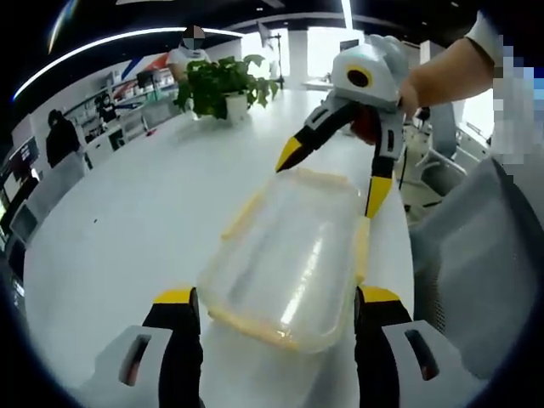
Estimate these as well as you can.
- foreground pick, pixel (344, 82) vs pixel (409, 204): pixel (344, 82)
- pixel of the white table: (127, 212)
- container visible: YES
